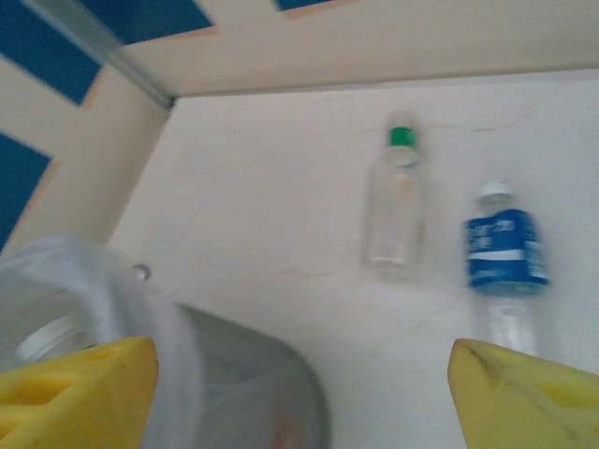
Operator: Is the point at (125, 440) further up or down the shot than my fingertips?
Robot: In the shot, the point at (125, 440) appears further down.
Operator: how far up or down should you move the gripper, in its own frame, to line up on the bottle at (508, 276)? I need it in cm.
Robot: It's 10.9 cm down.
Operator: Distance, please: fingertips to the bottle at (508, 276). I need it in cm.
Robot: The bottle at (508, 276) is 28.5 cm away.
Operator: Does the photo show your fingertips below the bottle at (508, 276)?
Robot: Yes.
